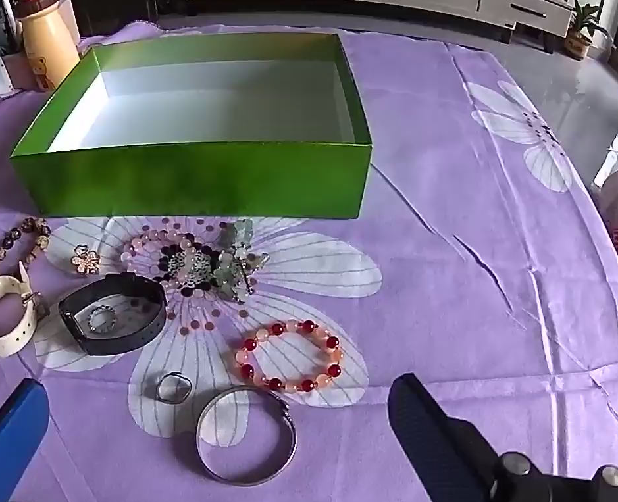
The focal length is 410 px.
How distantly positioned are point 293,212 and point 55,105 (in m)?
0.24

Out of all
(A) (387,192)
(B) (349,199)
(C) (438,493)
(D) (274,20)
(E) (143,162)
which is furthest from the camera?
(D) (274,20)

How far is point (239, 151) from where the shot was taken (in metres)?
0.26

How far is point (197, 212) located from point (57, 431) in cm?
19.3

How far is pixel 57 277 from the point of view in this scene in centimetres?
26.7

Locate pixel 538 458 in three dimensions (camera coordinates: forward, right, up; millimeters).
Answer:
(211, 160, -130)

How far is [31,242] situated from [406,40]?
1.930 feet

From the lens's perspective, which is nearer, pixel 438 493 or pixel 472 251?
pixel 438 493

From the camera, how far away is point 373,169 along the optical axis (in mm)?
364

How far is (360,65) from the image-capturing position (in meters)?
0.50

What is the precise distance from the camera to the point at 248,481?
19.8 cm

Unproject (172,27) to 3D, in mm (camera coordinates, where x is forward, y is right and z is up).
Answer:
(1602, -579, 1053)

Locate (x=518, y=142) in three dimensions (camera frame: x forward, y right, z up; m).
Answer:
(0.419, 0.251, 0.125)

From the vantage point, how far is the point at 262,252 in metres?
0.29

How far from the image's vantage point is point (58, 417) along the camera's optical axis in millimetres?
202

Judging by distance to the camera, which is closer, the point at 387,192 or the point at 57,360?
the point at 57,360

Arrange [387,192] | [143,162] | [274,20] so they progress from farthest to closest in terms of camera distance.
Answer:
[274,20]
[387,192]
[143,162]

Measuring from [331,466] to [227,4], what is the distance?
6.569 ft

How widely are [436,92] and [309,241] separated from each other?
30.0 cm

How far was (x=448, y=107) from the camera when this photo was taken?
44.7 cm

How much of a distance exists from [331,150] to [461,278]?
13.7 centimetres

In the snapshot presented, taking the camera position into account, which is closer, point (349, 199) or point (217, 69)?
point (349, 199)

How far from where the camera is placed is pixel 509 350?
260mm
